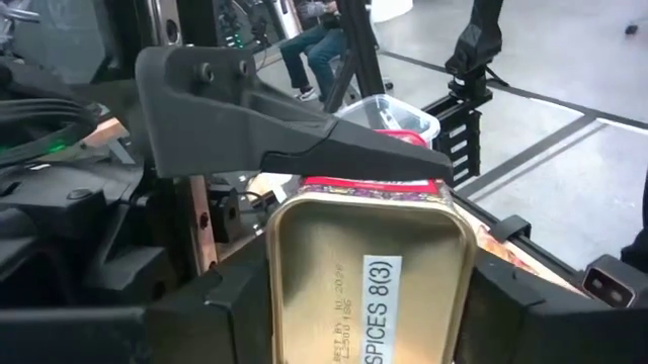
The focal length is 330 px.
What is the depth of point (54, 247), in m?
0.089
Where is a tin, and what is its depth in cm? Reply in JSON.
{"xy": [372, 241], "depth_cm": 7.7}
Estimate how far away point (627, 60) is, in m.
2.294
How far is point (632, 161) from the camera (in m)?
1.632
